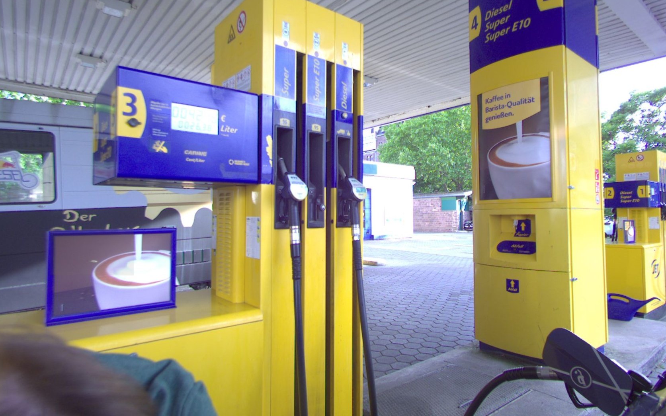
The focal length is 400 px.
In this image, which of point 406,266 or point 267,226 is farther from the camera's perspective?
point 267,226

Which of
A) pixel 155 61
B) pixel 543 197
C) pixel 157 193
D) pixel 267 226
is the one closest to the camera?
pixel 155 61

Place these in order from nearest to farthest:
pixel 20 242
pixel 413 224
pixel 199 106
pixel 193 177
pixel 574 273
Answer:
pixel 199 106
pixel 193 177
pixel 20 242
pixel 574 273
pixel 413 224

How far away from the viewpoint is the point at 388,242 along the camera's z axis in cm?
2141

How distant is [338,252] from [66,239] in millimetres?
7006

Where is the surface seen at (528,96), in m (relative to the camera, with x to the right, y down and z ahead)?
(1.69, -0.93, 3.38)

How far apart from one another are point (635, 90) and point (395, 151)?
68.3 ft

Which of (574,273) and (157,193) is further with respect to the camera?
(574,273)

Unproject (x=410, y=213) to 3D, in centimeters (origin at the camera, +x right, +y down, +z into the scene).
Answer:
(503, 31, 2555)

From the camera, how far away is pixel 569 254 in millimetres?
16060

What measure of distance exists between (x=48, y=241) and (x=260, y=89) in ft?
13.6

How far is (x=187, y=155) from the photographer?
146 cm

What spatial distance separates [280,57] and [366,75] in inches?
15.1

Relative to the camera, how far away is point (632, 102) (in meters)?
22.2

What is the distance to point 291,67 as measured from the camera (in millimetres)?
1809

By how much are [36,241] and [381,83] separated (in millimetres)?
4328

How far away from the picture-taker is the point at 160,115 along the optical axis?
3.97 feet

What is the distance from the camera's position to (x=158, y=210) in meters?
4.96

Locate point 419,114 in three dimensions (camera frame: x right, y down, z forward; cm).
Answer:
(283, -294, 1279)

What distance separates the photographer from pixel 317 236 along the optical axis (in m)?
10.5

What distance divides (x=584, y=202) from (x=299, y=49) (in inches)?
120

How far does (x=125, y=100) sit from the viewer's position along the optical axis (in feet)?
4.33

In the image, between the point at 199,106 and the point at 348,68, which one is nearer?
the point at 199,106
